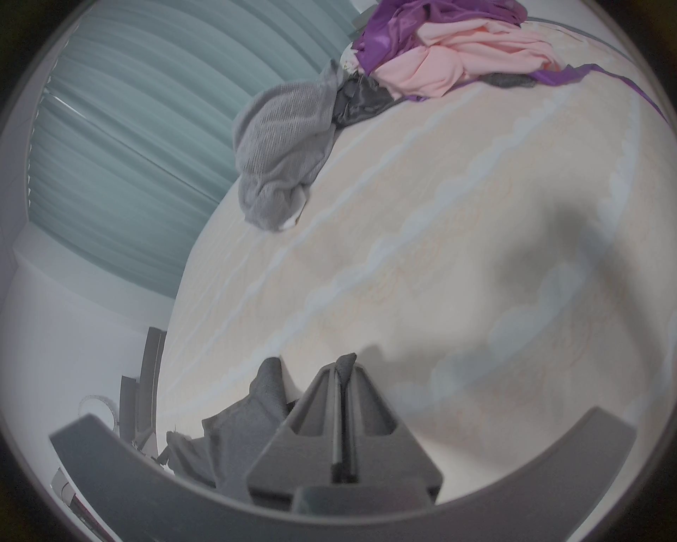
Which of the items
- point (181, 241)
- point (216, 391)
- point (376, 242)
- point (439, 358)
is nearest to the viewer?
point (439, 358)

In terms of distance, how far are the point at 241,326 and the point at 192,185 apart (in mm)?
1540

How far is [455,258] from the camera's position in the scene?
81 mm

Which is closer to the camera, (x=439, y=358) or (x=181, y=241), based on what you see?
(x=439, y=358)

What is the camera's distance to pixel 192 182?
1.080m

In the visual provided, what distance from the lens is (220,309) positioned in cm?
24.6

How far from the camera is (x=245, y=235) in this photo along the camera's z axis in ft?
0.958

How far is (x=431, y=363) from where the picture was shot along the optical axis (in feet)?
0.231

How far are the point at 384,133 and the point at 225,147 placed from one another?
4.523 feet

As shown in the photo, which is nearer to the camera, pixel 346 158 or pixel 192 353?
pixel 346 158

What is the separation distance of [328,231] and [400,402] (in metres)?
0.128

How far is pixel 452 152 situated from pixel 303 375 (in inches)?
7.27

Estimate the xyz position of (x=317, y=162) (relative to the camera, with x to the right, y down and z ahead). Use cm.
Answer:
(-2.6, -13.9, 21.4)

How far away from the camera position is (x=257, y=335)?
15.8 centimetres

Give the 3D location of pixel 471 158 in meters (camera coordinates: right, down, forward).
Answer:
(0.088, -0.074, 0.091)

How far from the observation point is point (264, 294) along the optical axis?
17.6 cm

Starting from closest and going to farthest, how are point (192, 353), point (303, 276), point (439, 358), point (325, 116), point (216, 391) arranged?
point (439, 358) < point (303, 276) < point (216, 391) < point (325, 116) < point (192, 353)

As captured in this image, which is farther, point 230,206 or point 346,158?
point 230,206

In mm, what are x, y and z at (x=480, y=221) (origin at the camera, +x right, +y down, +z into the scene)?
(74, -26, 78)

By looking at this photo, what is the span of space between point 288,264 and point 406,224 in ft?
0.361

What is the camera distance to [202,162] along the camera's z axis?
1.008m

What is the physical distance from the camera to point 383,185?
0.132 m

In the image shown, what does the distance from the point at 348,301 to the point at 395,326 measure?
3.4cm
